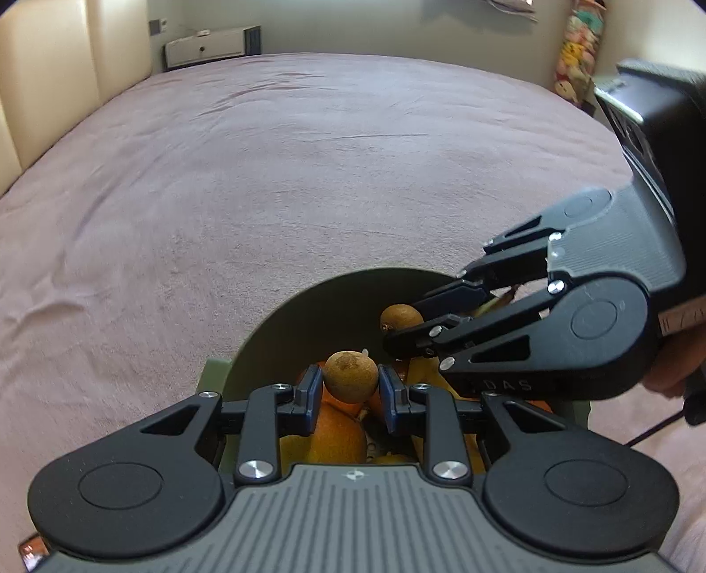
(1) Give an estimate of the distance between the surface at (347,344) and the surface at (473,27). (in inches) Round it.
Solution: About 91 in.
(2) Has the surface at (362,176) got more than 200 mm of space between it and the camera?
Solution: Yes.
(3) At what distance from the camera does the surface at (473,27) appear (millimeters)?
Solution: About 1545 mm.
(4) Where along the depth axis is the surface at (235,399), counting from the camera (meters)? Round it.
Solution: About 0.16 m.
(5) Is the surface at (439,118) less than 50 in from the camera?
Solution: Yes.
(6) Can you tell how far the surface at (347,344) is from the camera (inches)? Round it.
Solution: About 9 in.
